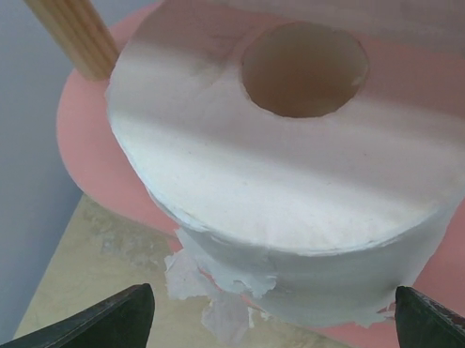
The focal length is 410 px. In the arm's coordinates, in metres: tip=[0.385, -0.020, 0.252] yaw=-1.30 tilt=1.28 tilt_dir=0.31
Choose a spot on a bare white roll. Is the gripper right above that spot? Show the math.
Bare white roll: pixel (308, 133)
Going straight down, the gripper lands at: (272, 293)
Offset right in the picture ≈ 0.016 m
Offset up in the picture ≈ 0.026 m
Picture right, in the arm's axes = (cos(yaw), sin(yaw)) = (cos(-1.30), sin(-1.30)) = (0.267, -0.964)
Picture up, in the arm's axes = (-sin(yaw), cos(yaw)) = (0.964, 0.267)
Move = offset right × picture right + offset up × picture up = 0.016 × (0.267, -0.964) + 0.026 × (0.964, 0.267) = (0.029, -0.008) m
Goal = tip + move = (0.385, -0.020) + (0.029, -0.008) = (0.414, -0.028) m
Distance to move = √(0.029² + (-0.008)²) = 0.030 m
Lined up (within 0.02 m)? 0.030 ≥ 0.02, so no
